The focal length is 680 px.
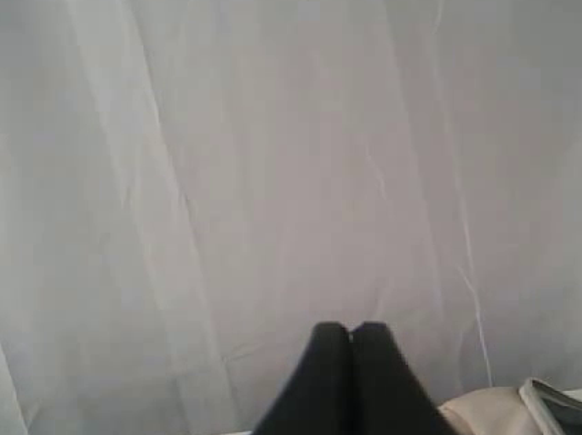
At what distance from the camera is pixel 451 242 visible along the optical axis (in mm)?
759

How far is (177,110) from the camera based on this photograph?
74.9cm

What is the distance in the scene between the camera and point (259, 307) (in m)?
0.800

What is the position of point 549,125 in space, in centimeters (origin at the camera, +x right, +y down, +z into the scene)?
(28.0, -9.9, 71.6)

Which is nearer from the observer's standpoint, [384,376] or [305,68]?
[384,376]

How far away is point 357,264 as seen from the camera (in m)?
0.775

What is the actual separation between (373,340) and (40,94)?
28.68 inches

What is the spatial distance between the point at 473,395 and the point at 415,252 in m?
0.361

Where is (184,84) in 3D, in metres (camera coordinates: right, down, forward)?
(-0.115, -0.144, 0.740)

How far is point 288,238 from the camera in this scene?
774mm

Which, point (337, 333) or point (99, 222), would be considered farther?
point (99, 222)

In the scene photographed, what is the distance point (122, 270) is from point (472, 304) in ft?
1.334

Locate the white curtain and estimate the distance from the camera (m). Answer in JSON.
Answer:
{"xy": [316, 98], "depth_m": 0.729}

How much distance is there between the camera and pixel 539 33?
691 mm

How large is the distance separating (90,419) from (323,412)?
84.1 centimetres

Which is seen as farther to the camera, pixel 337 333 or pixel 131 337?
pixel 131 337

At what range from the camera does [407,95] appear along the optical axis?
72.0cm

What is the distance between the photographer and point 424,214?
0.752m
